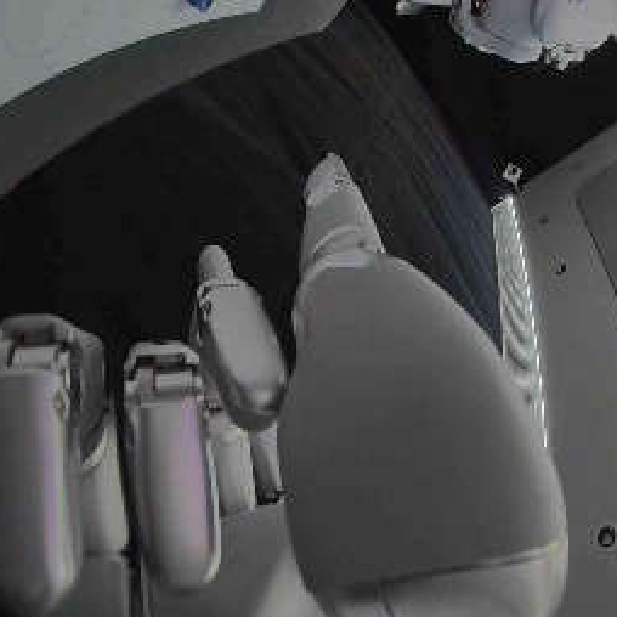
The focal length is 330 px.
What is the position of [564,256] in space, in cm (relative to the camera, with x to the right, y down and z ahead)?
(186.2, -30.6, 195.4)

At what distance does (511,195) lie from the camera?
3024 mm

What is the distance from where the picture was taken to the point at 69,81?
187 mm

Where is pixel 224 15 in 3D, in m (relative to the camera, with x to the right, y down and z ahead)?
(-0.093, -0.263, 0.306)

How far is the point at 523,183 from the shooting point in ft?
9.59

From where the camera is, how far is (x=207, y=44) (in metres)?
0.34

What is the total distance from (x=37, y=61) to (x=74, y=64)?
0.115 ft

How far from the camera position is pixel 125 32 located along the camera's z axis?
0.20 metres

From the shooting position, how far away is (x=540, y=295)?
1.96 m

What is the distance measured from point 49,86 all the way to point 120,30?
63 mm

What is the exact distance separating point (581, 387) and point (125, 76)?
1995 mm

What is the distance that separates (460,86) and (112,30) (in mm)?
3285

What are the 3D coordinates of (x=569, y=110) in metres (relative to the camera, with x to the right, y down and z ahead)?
(2.507, -1.524, 2.350)

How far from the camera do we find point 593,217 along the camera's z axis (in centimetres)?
187.7

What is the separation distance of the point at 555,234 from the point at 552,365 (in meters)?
1.10

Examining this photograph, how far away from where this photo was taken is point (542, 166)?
2.74 m

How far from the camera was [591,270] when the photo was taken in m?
1.67
